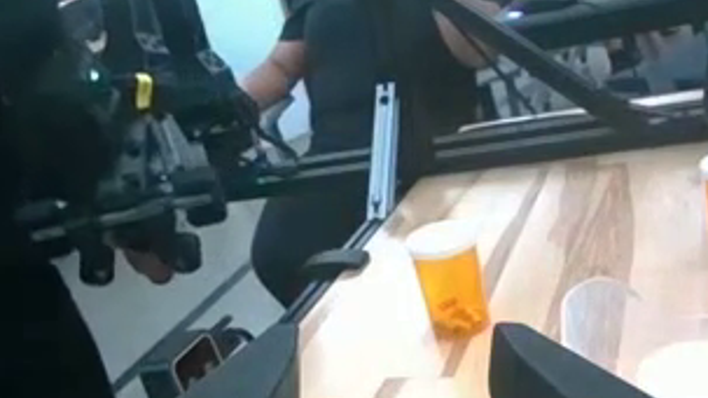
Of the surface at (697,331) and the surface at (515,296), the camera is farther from the surface at (515,296).
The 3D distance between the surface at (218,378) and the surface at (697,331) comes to 0.404 meters.
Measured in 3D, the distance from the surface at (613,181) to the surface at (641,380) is 0.411 meters.
